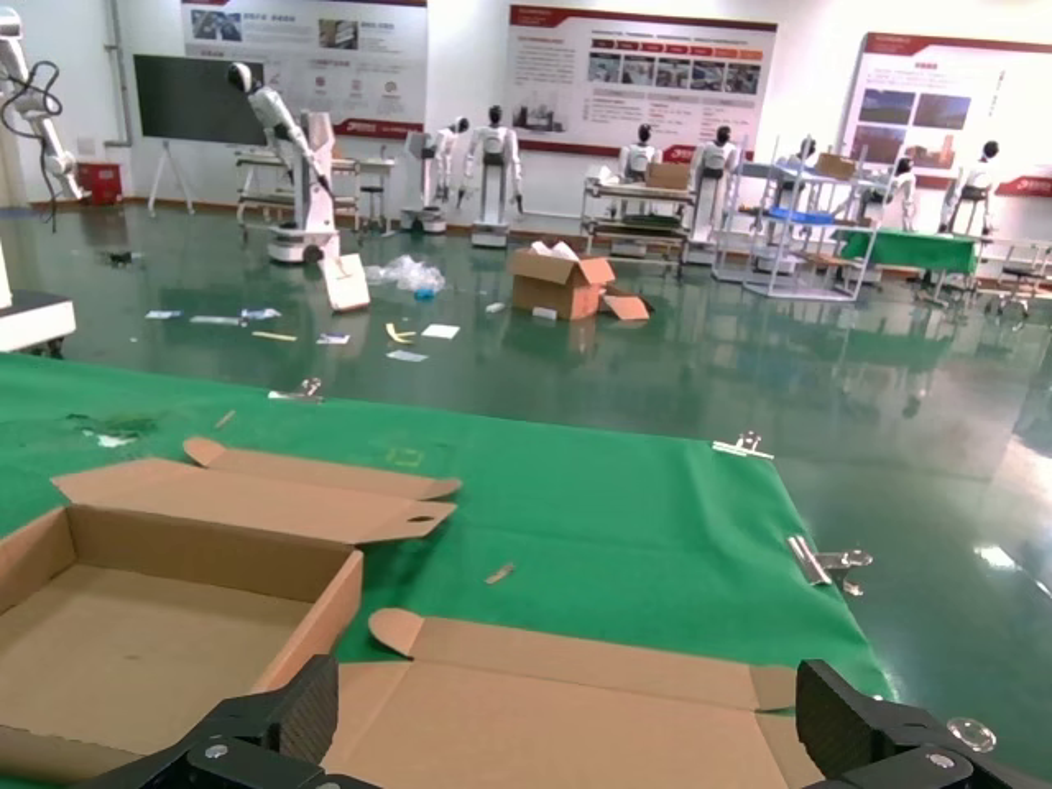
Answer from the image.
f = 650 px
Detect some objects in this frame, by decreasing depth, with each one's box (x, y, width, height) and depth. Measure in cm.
- red box: [77, 163, 46, 42], 695.6 cm
- wall poster: [182, 0, 245, 138], 666.2 cm
- black display screen: [135, 54, 131, 92], 662.7 cm
- wall poster: [505, 5, 271, 156], 651.4 cm
- wall poster: [842, 33, 210, 164], 600.0 cm
- clear plastic bag: [365, 255, 80, 38], 505.0 cm
- flattened cardboard box: [510, 250, 105, 71], 430.5 cm
- metal binder clip: [787, 536, 86, 61], 60.1 cm
- flattened cardboard box: [0, 439, 459, 343], 48.8 cm
- flattened cardboard box: [324, 610, 498, 179], 40.7 cm

